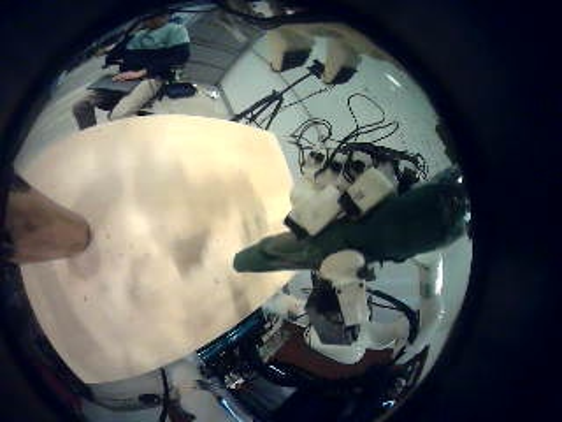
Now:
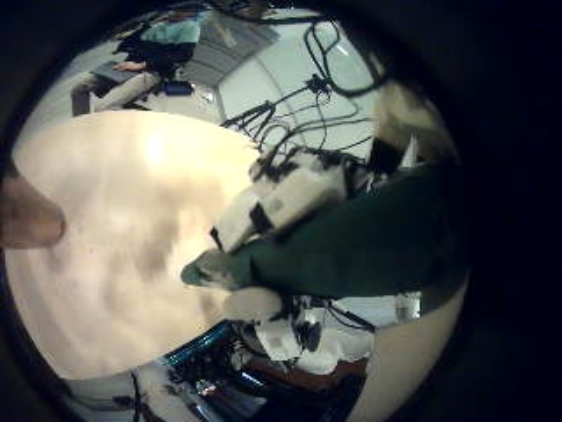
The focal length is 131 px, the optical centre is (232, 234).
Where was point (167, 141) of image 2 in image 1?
[185, 143]
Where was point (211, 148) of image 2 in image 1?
[228, 145]
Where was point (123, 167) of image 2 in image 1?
[146, 173]
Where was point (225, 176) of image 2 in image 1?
[245, 171]
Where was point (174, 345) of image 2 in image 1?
[207, 339]
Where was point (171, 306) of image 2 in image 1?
[204, 301]
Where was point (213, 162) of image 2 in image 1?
[231, 158]
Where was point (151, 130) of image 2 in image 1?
[167, 135]
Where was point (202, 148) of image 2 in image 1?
[219, 146]
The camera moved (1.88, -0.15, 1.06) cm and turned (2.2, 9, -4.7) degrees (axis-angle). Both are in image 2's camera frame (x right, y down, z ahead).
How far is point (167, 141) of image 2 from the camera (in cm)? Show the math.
Match in image 1: (185, 143)
Lens distortion: too large to triangulate
Depth: about 32.9 cm
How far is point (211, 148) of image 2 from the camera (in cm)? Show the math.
Match in image 1: (228, 145)
Lens distortion: too large to triangulate
Depth: about 44.0 cm
